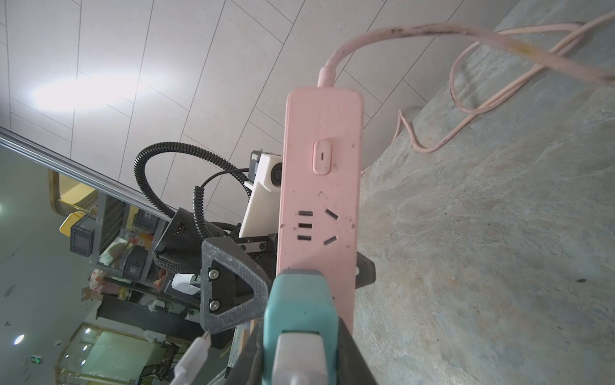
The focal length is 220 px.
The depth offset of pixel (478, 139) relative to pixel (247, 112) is -0.230 m.
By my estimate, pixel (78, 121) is 0.557 m from the camera.
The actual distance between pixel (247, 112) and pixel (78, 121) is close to 0.439 m.
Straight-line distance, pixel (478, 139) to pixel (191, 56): 0.565 m.
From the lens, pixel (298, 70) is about 0.486 m away.
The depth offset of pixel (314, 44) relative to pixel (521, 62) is 0.162 m.
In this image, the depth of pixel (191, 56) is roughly 0.476 m.
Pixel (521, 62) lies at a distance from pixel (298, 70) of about 0.374 m.
